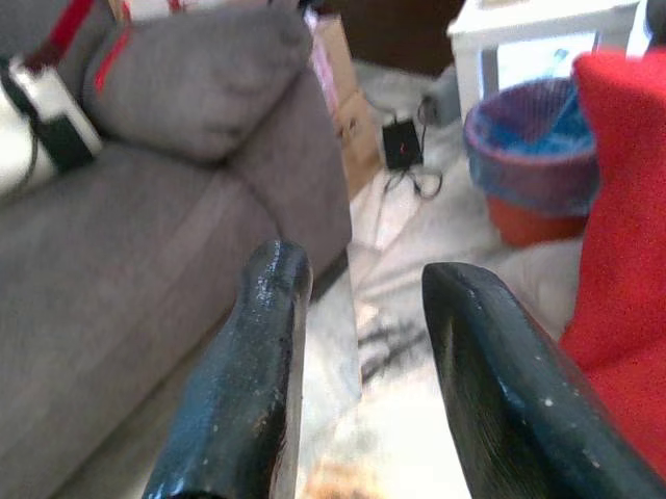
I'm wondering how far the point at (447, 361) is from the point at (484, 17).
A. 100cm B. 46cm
A.
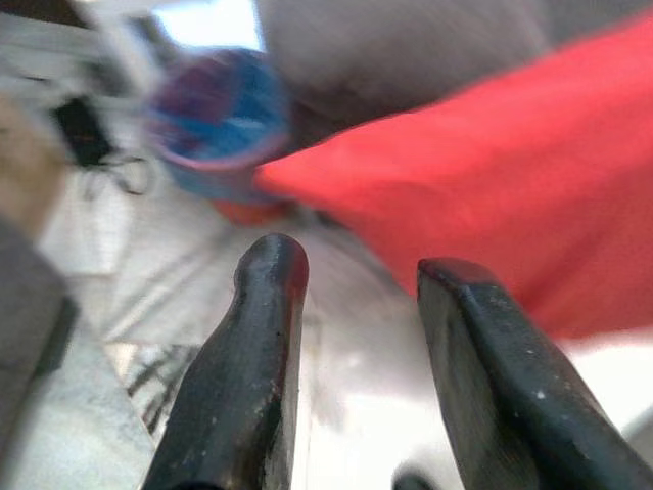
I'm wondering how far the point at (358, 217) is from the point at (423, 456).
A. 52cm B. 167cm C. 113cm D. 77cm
A.
